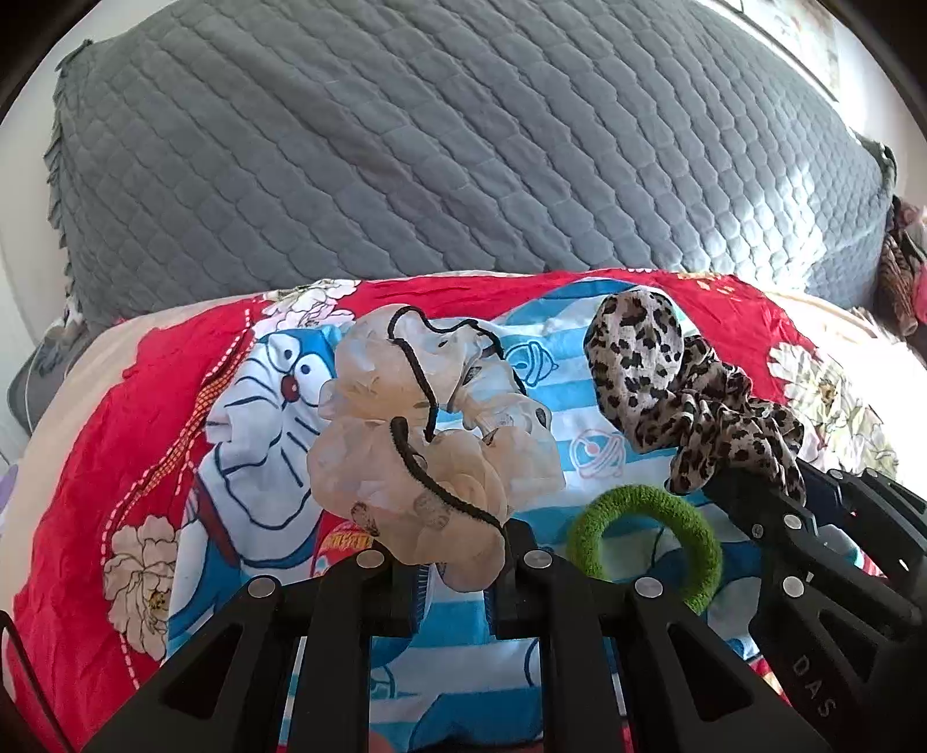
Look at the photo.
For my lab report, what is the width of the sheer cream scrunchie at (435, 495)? 6.9 centimeters
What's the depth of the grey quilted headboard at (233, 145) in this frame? 29.1 centimeters
